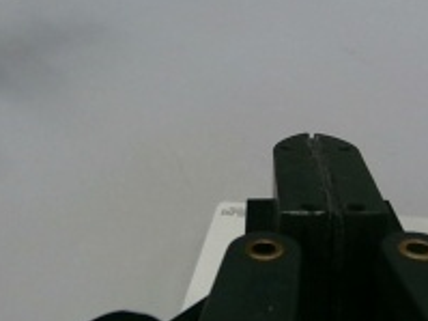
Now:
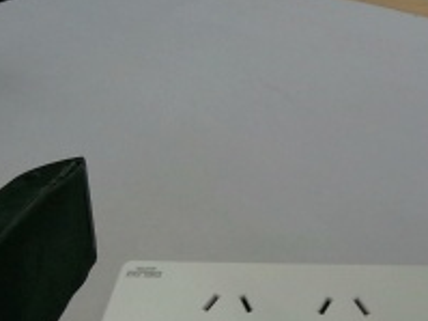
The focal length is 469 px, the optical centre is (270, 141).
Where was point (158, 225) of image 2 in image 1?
[241, 173]
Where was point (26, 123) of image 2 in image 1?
[117, 76]
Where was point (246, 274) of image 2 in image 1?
hidden
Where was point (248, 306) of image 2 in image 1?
hidden
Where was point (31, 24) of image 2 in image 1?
out of view
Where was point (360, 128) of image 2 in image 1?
out of view
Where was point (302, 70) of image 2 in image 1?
[377, 34]
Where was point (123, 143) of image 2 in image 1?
[206, 97]
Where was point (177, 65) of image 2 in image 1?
[254, 26]
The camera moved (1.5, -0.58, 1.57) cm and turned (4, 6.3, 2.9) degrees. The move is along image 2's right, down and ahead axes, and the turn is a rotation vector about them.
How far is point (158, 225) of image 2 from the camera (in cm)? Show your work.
Match in image 1: (241, 173)
Lens distortion: small
Corrected for the turn = (241, 173) rotated by (-4, -6.3, -2.9) degrees = (191, 210)
Shift in x = 191 − 158 = 33 px
Pixels from centre = 191 − 270 = -79 px
Depth = (focal length × move right − pixels from centre × move ahead) ÷ shift = (469 × 1.5 − (-79) × 1.57) ÷ 33 = (703.5 − (-124.03)) ÷ 33 = 827.53 ÷ 33 = 25.1 cm
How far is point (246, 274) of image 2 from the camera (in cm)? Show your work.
Match in image 1: hidden, so can't triangulate
Depth by eye ≈ 19.0 cm
